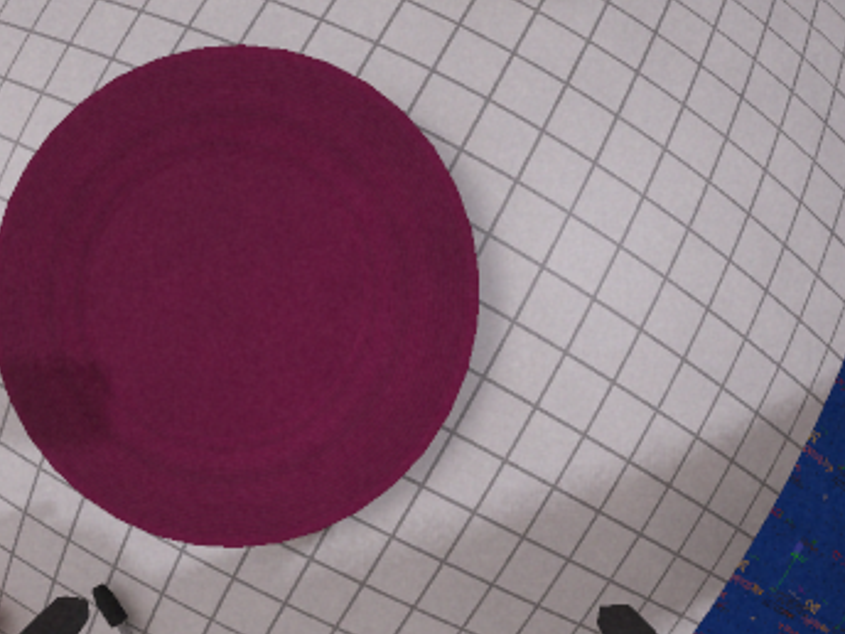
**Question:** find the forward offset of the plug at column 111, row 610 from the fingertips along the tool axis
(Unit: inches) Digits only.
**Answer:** 5.4

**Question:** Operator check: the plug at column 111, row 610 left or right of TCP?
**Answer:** left

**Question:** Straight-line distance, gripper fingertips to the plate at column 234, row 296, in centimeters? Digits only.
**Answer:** 16.4

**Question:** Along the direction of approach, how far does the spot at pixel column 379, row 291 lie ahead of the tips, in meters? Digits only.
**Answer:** 0.140

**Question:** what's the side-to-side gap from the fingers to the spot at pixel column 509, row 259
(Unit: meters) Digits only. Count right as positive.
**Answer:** +0.069

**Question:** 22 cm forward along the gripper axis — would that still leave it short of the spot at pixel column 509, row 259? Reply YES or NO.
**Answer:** NO.

